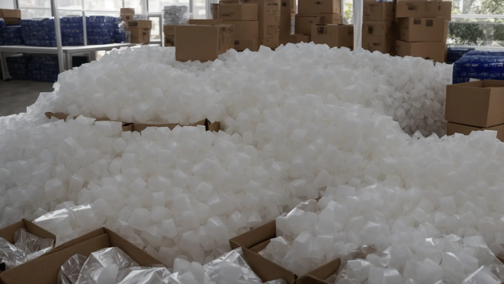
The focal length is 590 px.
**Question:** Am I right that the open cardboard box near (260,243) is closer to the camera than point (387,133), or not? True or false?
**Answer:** true

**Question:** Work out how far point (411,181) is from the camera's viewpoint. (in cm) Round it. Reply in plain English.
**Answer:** Along the camera's viewing axis, point (411,181) is 255 centimeters out.

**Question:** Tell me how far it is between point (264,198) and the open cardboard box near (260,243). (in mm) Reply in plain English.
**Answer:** The vector from point (264,198) to the open cardboard box near (260,243) has a length of 231 millimeters.

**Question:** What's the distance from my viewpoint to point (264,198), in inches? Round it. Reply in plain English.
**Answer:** Point (264,198) sits 99 inches from the camera.

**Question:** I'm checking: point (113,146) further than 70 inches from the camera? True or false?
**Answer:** true

